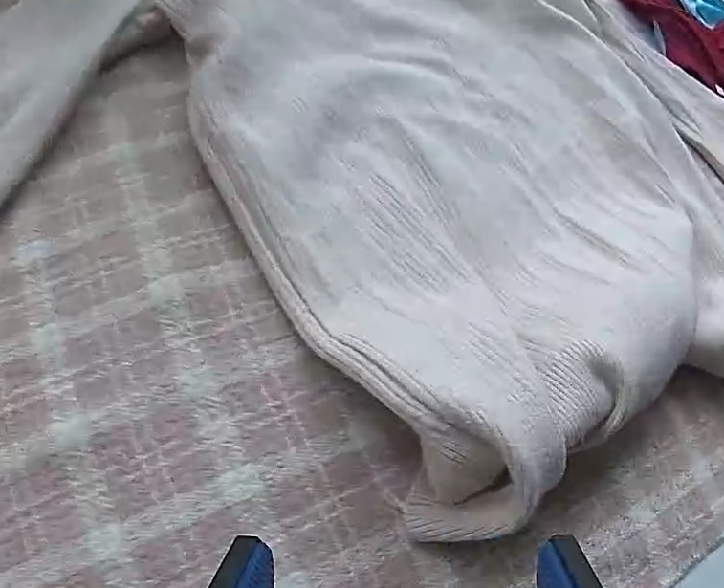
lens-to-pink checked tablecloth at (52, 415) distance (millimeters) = 171
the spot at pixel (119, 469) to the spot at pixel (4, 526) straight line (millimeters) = 43
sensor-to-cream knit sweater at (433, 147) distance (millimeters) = 282
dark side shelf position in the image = no dark side shelf in this image
